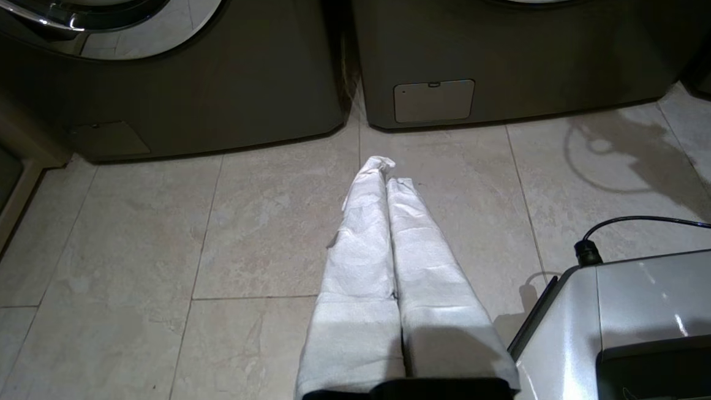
Prompt: What is the depth value of the surface at (642,160)? Use centimeters. Number only.
Response: 86.5

Prompt: Q: distance between the surface at (450,90) and the surface at (642,160)? Use centimeters. Number only.
Response: 43.7

Prompt: Taking depth into account, what's the distance between the surface at (167,122) and the surface at (58,122)? Use centimeters. Number only.
Response: 25.6

Prompt: depth of the surface at (30,397)
Use centimeters. Number only.
Response: 79.5

